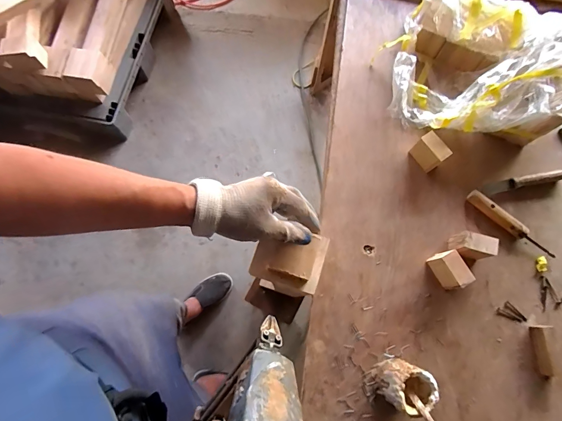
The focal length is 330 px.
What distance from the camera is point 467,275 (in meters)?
0.549

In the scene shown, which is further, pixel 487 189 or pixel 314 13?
pixel 314 13

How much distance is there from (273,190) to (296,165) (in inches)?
41.51

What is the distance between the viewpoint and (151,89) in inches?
60.02

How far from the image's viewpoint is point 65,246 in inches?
55.68

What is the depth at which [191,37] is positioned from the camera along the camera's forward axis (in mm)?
1633

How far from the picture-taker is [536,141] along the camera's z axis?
2.245ft

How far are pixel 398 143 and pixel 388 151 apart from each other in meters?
0.029

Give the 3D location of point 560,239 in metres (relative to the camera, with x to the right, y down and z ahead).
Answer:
(0.538, 0.057, 0.626)

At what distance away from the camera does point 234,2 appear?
5.840 ft

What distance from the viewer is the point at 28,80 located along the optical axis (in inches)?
49.52

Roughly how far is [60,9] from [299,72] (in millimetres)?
984

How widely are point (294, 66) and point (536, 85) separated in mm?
1147

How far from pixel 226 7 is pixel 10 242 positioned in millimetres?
1488

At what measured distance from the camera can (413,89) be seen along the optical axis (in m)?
0.682

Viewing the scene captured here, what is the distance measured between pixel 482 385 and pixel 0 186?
715 mm

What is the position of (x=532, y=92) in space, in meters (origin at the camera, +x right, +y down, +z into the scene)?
(0.461, -0.216, 0.591)

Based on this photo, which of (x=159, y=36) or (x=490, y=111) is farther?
(x=159, y=36)

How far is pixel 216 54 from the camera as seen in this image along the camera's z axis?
161.0 centimetres

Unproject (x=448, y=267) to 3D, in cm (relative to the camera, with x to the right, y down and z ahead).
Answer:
(28.5, 9.6, 55.9)

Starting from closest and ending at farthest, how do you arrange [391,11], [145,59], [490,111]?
1. [490,111]
2. [391,11]
3. [145,59]

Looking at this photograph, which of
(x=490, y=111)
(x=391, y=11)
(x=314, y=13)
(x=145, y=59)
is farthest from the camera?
(x=314, y=13)

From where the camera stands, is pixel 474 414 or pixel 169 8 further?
pixel 169 8
